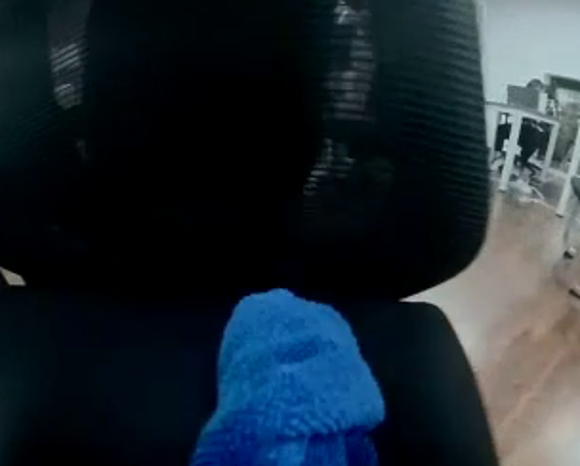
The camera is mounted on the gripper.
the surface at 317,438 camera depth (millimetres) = 61
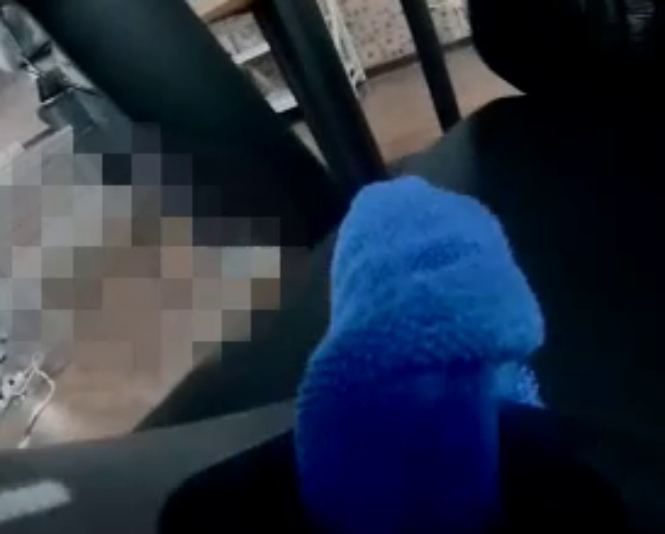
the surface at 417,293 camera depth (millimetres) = 76
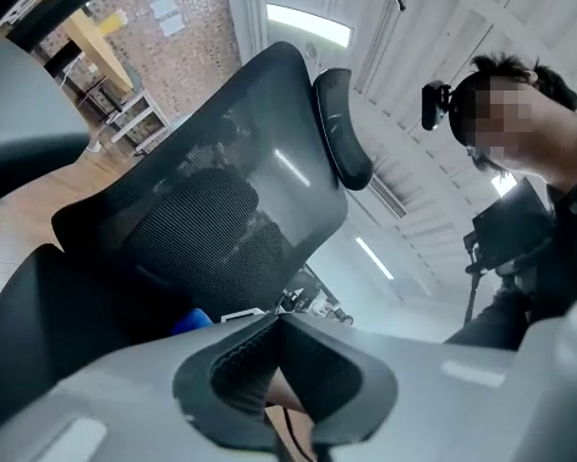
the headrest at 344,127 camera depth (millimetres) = 441
